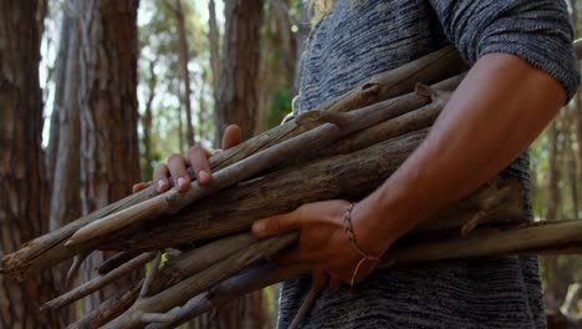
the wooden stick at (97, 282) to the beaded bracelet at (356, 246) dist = 0.3 m
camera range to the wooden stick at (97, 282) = 1.4 m
